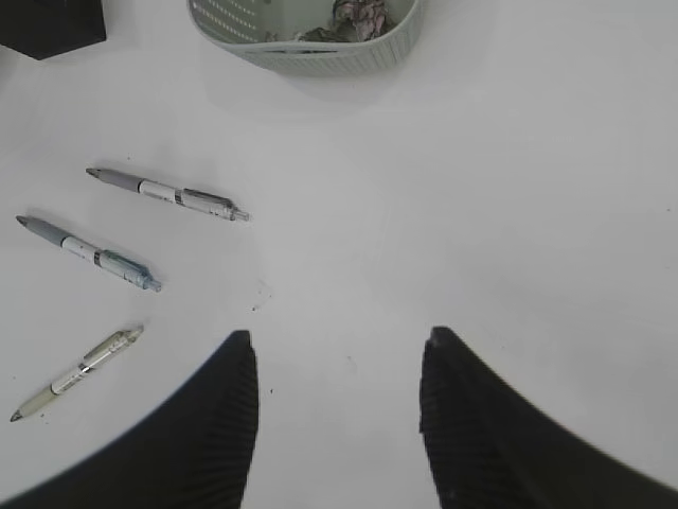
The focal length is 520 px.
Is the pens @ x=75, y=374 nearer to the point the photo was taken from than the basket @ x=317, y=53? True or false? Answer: False
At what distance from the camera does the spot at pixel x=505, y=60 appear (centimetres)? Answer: 37.4 cm
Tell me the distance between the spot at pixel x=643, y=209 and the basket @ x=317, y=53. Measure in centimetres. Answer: 23.8 cm
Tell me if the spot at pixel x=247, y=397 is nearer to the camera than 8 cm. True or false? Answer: False
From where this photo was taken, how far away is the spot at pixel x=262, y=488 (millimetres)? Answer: 410 mm
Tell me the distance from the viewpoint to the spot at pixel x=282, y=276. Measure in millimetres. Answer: 410 mm
